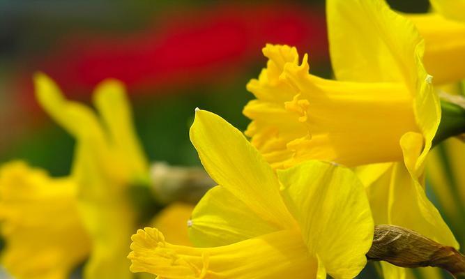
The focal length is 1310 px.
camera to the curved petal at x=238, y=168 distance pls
0.328 metres

